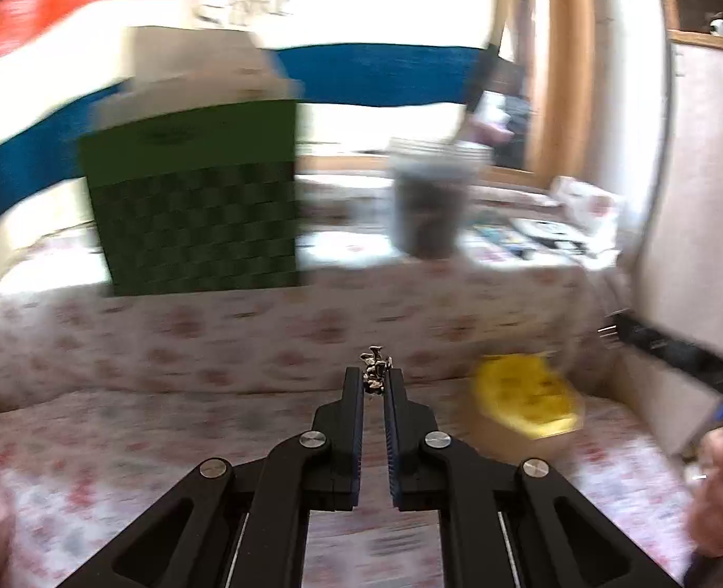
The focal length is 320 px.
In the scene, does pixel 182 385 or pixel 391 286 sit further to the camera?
pixel 182 385

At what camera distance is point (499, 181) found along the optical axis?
39.2 cm

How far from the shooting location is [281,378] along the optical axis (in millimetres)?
310

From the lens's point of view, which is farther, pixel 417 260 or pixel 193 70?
pixel 417 260

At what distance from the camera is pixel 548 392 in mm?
296

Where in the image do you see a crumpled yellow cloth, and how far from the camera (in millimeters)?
(525,400), 295 millimeters

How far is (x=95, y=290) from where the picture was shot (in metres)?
0.224

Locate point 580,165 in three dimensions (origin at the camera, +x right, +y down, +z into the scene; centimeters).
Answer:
(30.9, -18.2, 35.1)

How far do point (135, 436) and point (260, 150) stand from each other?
0.289 metres

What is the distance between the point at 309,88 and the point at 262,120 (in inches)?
4.82

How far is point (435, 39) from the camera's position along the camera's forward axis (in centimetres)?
19.2

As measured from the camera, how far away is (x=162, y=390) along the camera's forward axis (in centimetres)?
29.3

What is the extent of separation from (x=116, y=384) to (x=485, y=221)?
47.6 cm

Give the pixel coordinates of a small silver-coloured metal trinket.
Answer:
(375,367)

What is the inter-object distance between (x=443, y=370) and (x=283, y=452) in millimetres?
295

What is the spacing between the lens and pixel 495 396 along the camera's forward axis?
28.0 cm

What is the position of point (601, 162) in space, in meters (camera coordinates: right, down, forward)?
(0.349, -0.193, 0.344)

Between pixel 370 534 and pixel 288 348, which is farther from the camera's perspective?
pixel 288 348

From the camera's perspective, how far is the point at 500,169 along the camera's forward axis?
399mm
